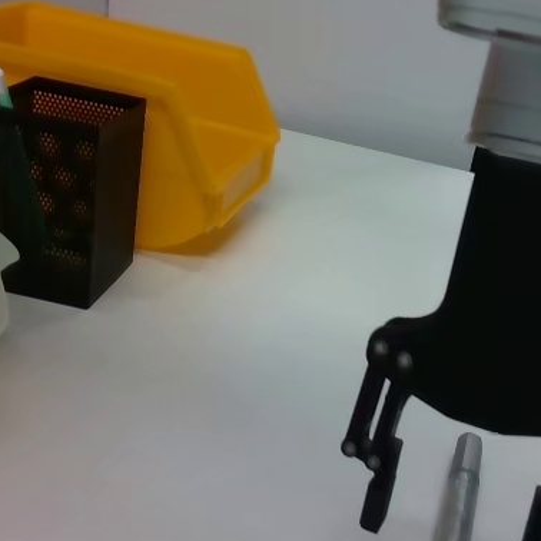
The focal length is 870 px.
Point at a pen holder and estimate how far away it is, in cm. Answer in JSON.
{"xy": [59, 189], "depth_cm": 47.0}
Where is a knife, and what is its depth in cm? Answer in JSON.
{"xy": [451, 518], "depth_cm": 36.8}
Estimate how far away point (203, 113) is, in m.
0.651
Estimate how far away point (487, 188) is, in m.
0.261
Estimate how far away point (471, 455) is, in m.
0.413
